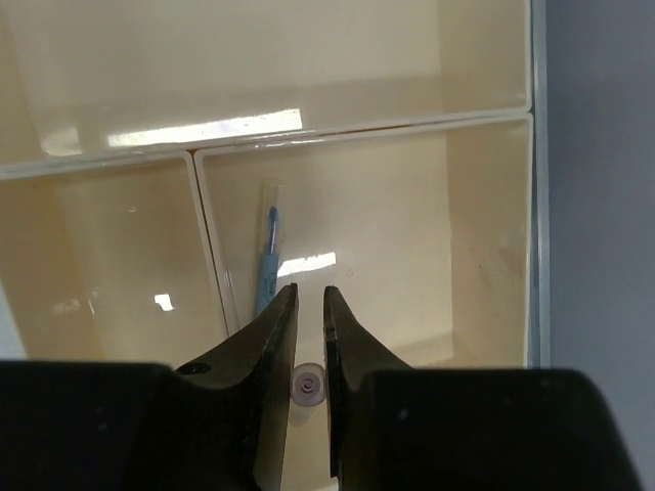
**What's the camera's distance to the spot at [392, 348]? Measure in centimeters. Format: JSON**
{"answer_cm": 27.0}

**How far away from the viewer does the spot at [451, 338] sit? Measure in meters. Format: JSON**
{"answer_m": 0.276}

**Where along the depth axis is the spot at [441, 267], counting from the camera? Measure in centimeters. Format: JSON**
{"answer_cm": 26.4}

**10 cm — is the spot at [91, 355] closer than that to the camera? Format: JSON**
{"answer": false}

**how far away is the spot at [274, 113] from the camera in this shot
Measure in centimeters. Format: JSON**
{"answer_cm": 21.5}

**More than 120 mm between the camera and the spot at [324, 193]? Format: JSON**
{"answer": true}

